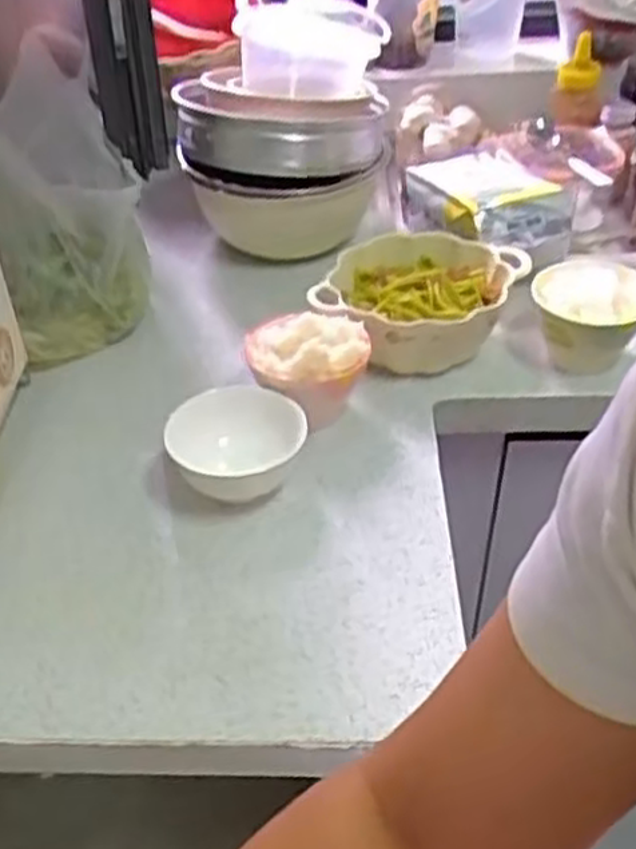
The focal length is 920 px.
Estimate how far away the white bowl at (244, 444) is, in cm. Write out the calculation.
Opposite edges: (163, 435), (308, 435)
Actual size ~ 13.5 cm
Apparent size = 308 - 163 = 145 px
Depth = focal length * actual size / apparent size = 920 * 13.5 / 145 = 85.7 cm
